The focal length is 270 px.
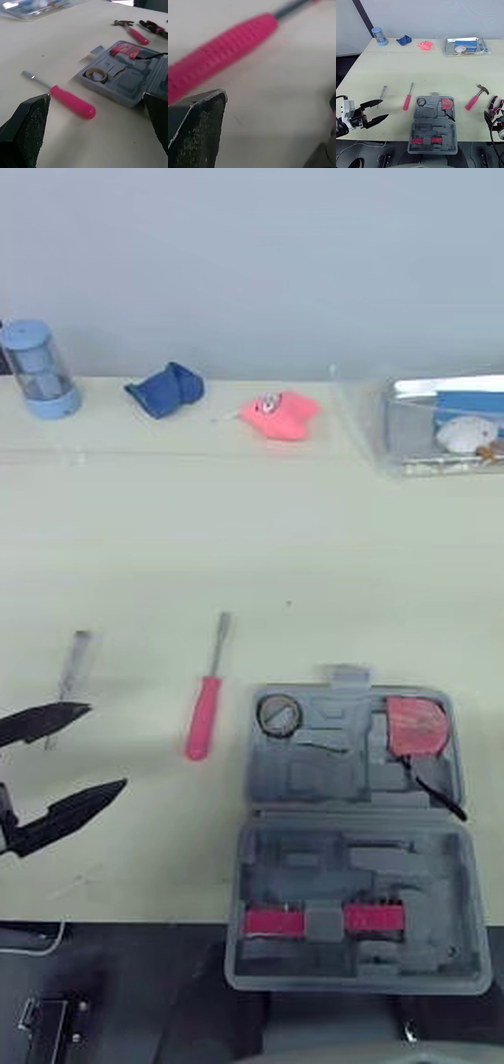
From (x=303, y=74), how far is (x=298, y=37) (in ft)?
0.108

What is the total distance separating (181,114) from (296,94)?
0.336 ft

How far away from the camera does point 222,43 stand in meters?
0.178

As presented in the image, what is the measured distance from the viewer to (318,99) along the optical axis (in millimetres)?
162

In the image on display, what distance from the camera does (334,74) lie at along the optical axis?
17.1cm

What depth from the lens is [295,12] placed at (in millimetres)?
206

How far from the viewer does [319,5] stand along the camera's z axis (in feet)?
0.689

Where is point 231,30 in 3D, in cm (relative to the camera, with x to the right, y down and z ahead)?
(-1.3, -3.5, 18.3)

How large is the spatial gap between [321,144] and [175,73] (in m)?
0.095

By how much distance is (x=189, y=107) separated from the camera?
7.5 cm

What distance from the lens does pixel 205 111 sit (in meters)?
0.083

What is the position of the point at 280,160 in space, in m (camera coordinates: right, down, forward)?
(0.015, 0.039, 0.140)

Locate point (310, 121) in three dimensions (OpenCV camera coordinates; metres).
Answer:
(0.033, 0.021, 0.153)

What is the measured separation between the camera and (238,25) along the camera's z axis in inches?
7.28

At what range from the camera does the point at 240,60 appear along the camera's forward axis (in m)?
0.185
